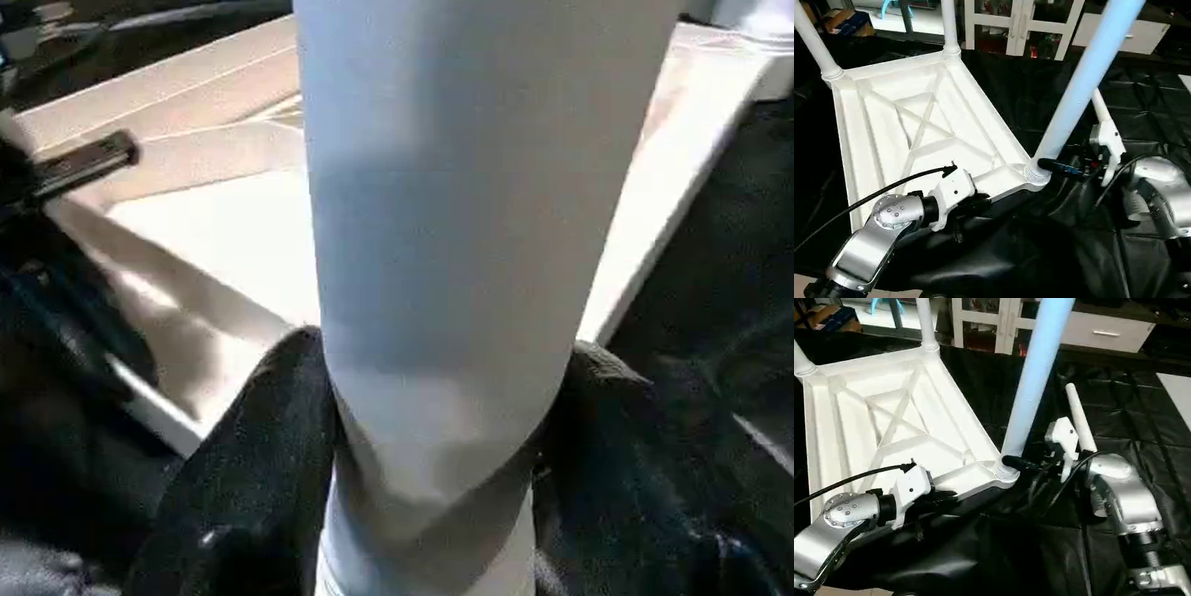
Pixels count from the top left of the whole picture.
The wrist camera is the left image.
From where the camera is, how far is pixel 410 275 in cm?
6.7

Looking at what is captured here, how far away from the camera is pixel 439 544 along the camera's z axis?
99 millimetres

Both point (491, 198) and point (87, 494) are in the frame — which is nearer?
point (491, 198)

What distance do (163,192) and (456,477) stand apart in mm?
333

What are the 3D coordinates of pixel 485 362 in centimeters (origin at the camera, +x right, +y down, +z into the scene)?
(1.2, 0.9, 7.4)

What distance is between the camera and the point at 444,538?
9.8cm

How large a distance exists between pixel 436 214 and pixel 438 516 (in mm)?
57

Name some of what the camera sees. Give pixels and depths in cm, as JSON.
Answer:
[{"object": "tube", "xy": [437, 252], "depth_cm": 6.5}]

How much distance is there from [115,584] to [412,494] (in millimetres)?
170

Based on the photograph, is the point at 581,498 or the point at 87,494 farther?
the point at 87,494

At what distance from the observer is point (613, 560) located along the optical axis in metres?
0.074

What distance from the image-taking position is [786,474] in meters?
0.231

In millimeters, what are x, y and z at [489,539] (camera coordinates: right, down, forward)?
(17, 44, 101)

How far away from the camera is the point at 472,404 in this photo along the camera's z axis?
0.079 meters

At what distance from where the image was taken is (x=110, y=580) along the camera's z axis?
202 millimetres

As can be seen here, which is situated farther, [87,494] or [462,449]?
[87,494]

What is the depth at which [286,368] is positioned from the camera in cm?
8.5

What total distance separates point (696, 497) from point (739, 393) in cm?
23.2
